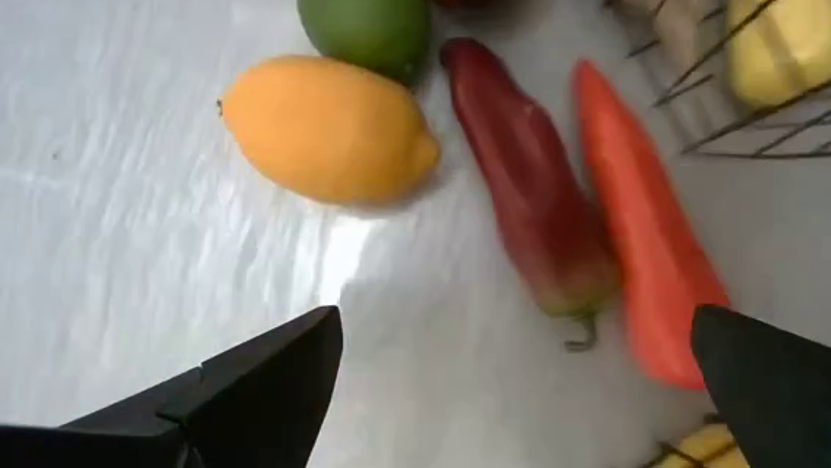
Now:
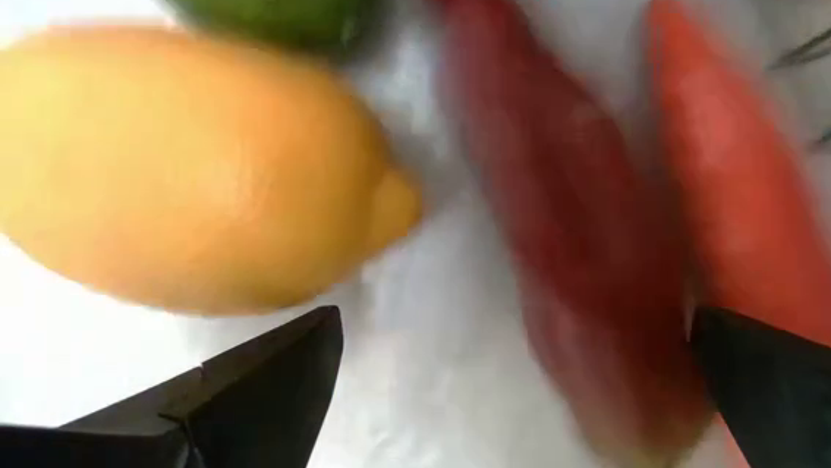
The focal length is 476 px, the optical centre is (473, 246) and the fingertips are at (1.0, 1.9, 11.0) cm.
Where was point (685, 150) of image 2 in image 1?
[593, 143]
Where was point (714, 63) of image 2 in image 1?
[611, 97]
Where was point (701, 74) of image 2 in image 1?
[603, 102]
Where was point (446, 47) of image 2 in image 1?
[457, 83]
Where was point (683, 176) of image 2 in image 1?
[593, 157]
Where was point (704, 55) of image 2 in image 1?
[606, 92]
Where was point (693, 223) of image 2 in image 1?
[599, 184]
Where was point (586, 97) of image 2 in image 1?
[533, 105]
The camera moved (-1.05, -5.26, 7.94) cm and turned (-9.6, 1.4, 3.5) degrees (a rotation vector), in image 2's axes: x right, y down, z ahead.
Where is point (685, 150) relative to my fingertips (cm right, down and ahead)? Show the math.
Same point in image 1: (593, 143)
Lens distortion: small
With the camera's turn undone = (593, 143) rotated by (9.6, -1.4, -3.5) degrees = (577, 49)
Disparity in x = 577 - 685 = -108 px
Pixels from centre = 577 - 473 = 104 px
Depth = (focal length · move right - pixels from centre · move ahead) / disparity = (476 · (-1.05) - 104 · 7.94) / (-108) = (-499.8 - 825.76) / (-108) = -1325.56 / (-108) = 12.3 cm
Right of the camera = (x - centre x) · depth / focal length = (685 - 473) · 12.3 / 476 = 5.5 cm
Down from the camera = (y - centre y) · depth / focal length = (150 - 246) · 12.3 / 476 = -2.5 cm
From the fingertips = (right, down, depth) - fingertips = (5.5, -2.5, 12.3) - (1.0, 1.9, 11.0) = (4.5, -4.4, 1.3) cm
Between the fingers? no
